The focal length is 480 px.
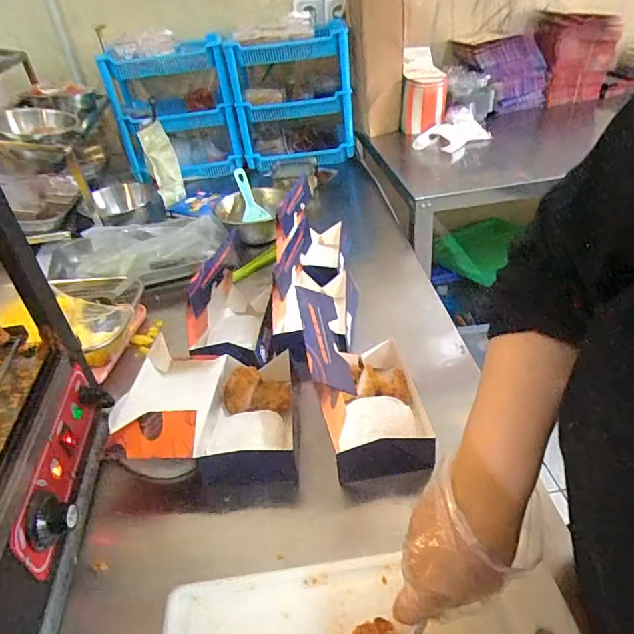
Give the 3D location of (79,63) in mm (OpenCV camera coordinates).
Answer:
(-706, -751, 1424)

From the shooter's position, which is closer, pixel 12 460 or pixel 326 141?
pixel 12 460

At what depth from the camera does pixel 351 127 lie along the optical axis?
1.251 m

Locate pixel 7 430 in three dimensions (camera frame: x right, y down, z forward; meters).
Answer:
(-0.313, 0.114, 0.485)

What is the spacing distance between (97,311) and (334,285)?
384 mm

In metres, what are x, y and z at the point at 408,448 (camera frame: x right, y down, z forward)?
(0.100, 0.144, 0.526)

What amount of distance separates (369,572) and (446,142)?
1.026 m

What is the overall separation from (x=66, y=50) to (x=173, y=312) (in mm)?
970

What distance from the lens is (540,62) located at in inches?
50.66

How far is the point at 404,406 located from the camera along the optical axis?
0.583 meters

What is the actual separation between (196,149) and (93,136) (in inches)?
12.59

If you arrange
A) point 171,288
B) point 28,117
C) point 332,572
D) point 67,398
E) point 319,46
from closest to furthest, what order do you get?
point 332,572, point 67,398, point 171,288, point 28,117, point 319,46

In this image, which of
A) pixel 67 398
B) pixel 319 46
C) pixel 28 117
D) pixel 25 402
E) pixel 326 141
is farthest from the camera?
pixel 326 141

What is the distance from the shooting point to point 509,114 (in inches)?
51.32

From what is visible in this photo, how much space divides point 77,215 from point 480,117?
1.027 meters

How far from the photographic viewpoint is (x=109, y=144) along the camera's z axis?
4.015 ft

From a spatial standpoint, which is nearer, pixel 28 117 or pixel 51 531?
pixel 51 531

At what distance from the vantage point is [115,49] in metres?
1.227

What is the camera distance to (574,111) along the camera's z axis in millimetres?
1352

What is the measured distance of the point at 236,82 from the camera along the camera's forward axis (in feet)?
3.963

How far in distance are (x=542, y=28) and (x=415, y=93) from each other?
40.9 centimetres

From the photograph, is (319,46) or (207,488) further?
(319,46)

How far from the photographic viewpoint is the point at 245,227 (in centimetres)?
98.9
